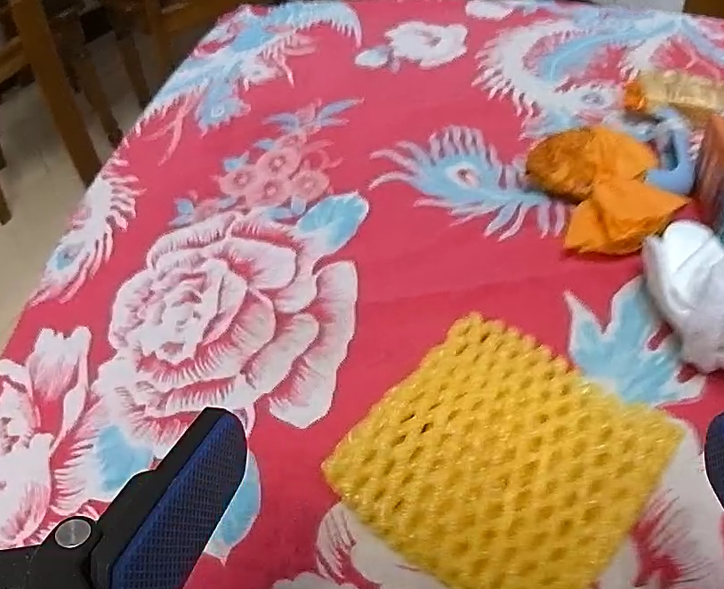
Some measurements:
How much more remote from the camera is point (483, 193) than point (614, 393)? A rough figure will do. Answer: approx. 7 cm
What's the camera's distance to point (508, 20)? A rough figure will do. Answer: approx. 37 cm
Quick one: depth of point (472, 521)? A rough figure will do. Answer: approx. 14 cm
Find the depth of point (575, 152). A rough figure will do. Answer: approx. 22 cm
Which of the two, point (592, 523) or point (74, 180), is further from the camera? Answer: point (74, 180)
